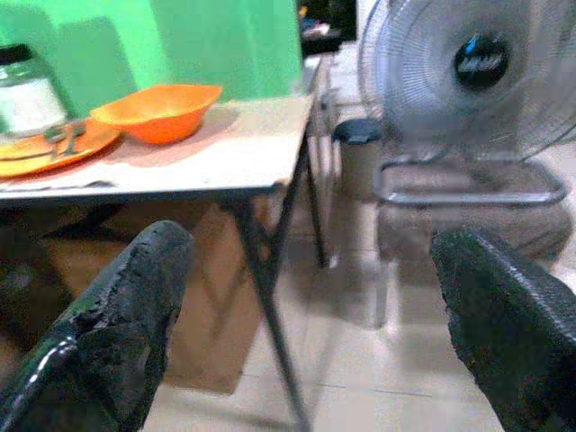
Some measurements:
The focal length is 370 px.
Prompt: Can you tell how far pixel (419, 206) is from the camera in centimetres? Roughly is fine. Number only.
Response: 78

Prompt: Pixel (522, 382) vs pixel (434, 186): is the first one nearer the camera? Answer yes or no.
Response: yes

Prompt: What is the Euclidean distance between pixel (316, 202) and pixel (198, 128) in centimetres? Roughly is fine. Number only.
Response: 55

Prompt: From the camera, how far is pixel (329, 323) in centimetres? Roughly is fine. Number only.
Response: 103

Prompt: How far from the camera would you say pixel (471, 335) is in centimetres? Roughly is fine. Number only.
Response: 8

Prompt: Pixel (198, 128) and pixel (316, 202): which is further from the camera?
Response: pixel (316, 202)

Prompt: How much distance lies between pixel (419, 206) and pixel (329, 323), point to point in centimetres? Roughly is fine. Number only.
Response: 44

